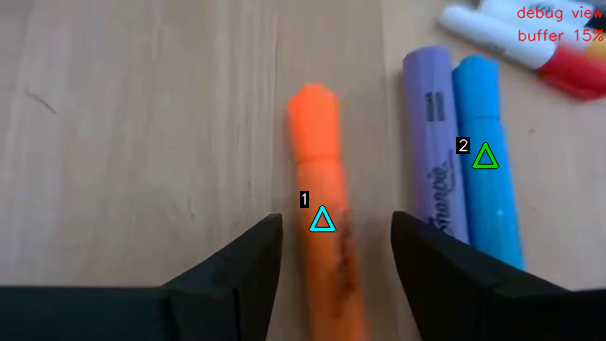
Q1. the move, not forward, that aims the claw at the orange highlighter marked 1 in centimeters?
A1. 0.5 centimeters left / 0.7 centimeters up

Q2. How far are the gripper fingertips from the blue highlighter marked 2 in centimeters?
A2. 5.8 centimeters

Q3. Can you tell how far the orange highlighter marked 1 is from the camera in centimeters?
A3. 10.0 centimeters

